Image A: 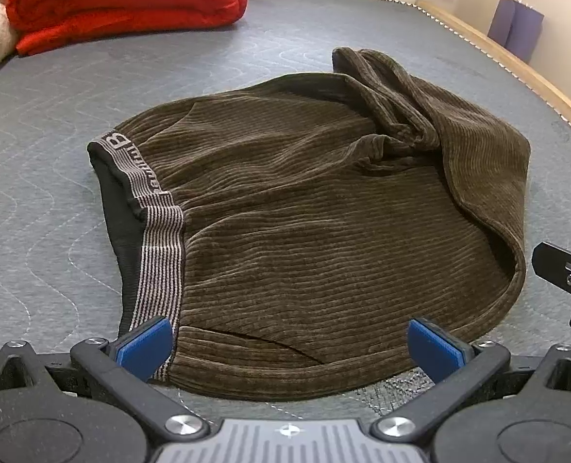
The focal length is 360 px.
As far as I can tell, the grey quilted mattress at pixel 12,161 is three hundred ninety millimetres from the camera.
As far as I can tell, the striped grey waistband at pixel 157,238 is two hundred ninety-five millimetres from the camera.
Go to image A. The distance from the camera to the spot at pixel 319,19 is nine hundred four millimetres.
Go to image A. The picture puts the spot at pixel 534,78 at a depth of eight hundred thirty-one millimetres.
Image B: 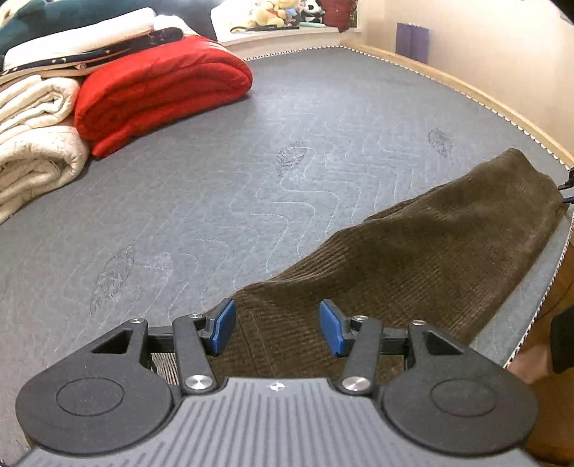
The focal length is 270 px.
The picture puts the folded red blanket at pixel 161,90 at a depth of six hundred forty-four millimetres.
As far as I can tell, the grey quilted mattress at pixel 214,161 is five hundred eighty-three millimetres from the camera.
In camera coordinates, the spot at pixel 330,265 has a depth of three hundred thirty-nine millimetres.
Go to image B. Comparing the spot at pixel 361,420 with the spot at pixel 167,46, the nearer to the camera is the spot at pixel 361,420.
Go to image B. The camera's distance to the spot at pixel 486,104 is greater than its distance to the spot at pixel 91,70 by one hundred ninety-four millimetres.
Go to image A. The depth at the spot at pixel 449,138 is three hundred ninety-three millimetres.
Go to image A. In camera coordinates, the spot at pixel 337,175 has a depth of three hundred seventy-four millimetres.
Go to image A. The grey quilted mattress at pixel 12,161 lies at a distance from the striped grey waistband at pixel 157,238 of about three hundred three millimetres.
